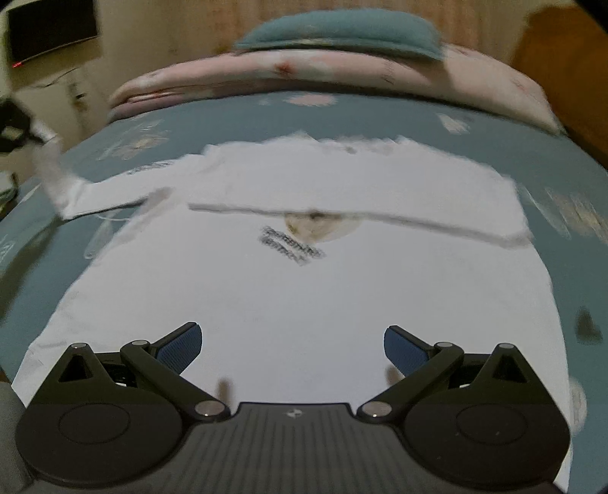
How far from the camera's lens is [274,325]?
198 millimetres

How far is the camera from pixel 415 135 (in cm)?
44.9

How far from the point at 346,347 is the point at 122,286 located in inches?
8.44

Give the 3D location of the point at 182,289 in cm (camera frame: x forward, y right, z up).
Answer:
(23.1, -9.7, -2.4)

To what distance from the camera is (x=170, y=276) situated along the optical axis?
245mm

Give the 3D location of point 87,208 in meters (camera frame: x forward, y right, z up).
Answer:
(0.375, -0.347, 0.090)

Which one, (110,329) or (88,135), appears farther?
(88,135)

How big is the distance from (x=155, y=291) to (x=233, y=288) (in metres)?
0.075

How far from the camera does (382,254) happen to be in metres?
0.235

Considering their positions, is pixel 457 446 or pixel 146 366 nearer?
pixel 457 446

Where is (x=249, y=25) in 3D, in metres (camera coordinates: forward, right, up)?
(1.819, -0.401, 2.082)

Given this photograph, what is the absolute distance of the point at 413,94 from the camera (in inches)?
27.08

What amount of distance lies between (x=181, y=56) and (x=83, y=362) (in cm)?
294.3

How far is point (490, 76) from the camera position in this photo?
0.562 m

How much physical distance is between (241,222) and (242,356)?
15.6cm

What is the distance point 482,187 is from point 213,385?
36.7 cm

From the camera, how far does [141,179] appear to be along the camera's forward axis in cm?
41.0

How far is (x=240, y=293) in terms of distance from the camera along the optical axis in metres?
0.223

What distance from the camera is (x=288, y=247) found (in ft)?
0.840

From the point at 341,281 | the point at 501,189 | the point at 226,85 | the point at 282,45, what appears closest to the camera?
the point at 341,281

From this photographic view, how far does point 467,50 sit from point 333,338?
107.3cm

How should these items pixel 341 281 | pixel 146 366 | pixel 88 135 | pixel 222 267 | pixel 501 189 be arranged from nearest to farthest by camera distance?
pixel 146 366 < pixel 341 281 < pixel 222 267 < pixel 501 189 < pixel 88 135
